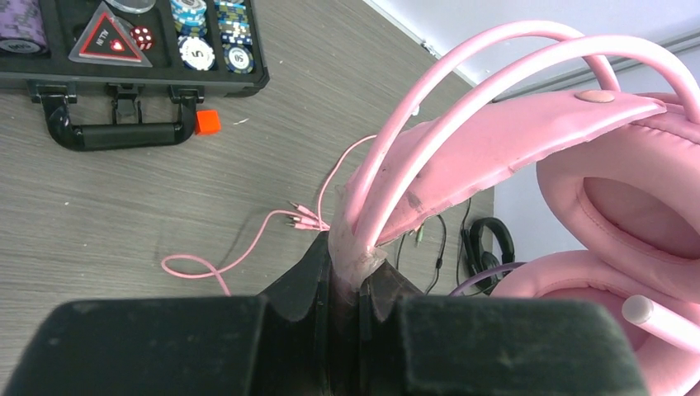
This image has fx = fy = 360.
the spot at pixel x=437, y=38 distance to camera (cm) ... 79
the spot at pixel x=275, y=147 distance to camera (cm) ... 52
the spot at pixel x=243, y=132 distance to camera (cm) ... 49
the spot at pixel x=320, y=214 distance to camera (cm) ... 56
